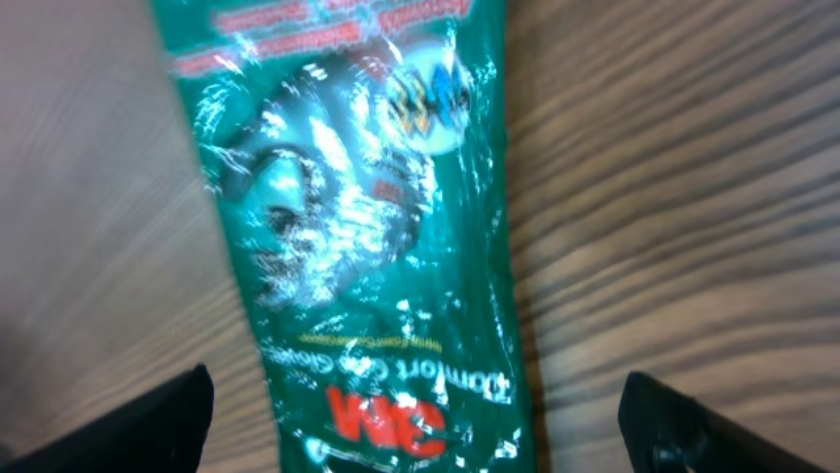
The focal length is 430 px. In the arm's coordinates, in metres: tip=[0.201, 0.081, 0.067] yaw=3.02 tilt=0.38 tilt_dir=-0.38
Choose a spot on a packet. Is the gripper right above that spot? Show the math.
Packet: pixel (343, 91)
Where the gripper would land: (480, 281)
Offset right in the image ≈ -0.050 m
Offset up in the image ≈ 0.063 m
Image right, in the arm's axes = (cos(yaw), sin(yaw)) = (cos(3.02), sin(3.02)) = (-0.993, 0.121)
Image up, in the arm's axes = (-sin(yaw), cos(yaw)) = (-0.121, -0.993)
Move = offset right × image right + offset up × image up = -0.050 × (-0.993, 0.121) + 0.063 × (-0.121, -0.993) = (0.042, -0.069) m
New position = tip + move = (0.201, 0.081) + (0.042, -0.069) = (0.243, 0.012) m
Distance to move = √(0.042² + (-0.069)²) = 0.081 m
Lined up (within 0.02 m)? 0.081 ≥ 0.02, so no
